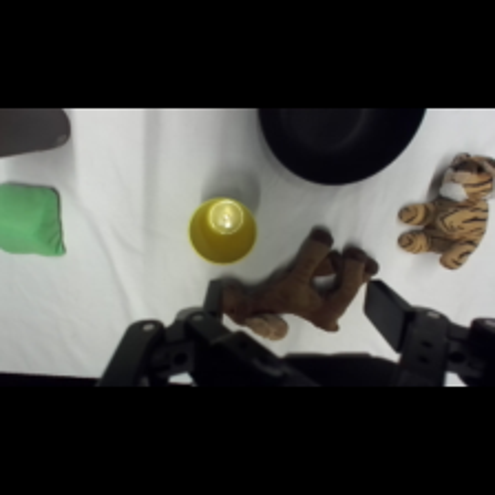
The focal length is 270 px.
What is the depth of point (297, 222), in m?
0.38
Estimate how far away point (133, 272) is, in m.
0.41
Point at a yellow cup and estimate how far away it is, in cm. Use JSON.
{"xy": [222, 230], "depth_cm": 37.6}
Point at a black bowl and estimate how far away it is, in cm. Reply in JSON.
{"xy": [328, 146], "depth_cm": 34.4}
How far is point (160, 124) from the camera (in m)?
0.34
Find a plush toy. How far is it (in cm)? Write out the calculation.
Position in the image: (454, 224)
Opposite edges: (430, 251), (471, 158)
Span in the image = √((471 - 430)² + (251 - 158)²) = 102 px
Real span ≈ 12.2 cm
Distance = focal length × real span / span in the image = 270 × 12.2 / 102 = 32.3 cm
